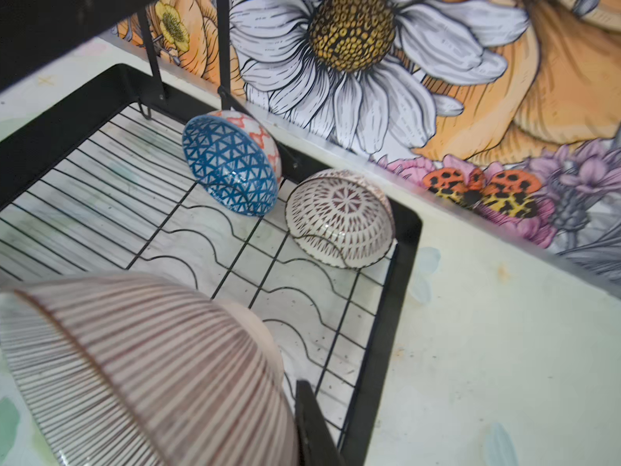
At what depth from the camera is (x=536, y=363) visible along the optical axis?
334 mm

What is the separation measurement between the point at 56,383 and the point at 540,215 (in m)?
0.540

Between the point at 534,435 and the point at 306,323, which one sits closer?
the point at 306,323

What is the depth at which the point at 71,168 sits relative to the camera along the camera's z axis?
0.283 metres

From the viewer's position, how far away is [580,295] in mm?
399

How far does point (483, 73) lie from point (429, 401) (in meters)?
0.334

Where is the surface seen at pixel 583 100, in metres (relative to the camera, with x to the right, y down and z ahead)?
(0.270, -0.124, 0.307)

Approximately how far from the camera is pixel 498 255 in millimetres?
397

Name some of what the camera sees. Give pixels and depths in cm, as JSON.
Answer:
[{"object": "blue-triangle bowl", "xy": [232, 165], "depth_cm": 32.0}, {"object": "dotted bowl", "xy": [339, 218], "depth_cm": 32.2}]

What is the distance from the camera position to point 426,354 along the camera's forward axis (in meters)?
0.304

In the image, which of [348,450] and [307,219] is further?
[307,219]

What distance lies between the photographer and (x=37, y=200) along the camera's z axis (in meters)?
0.257

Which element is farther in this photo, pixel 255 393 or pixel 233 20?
pixel 233 20

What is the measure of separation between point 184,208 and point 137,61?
298mm

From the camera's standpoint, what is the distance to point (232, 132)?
0.292m

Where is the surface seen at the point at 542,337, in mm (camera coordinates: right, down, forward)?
(283, 121, 353)

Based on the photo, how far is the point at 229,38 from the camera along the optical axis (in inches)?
9.22

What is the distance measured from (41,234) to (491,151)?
544mm
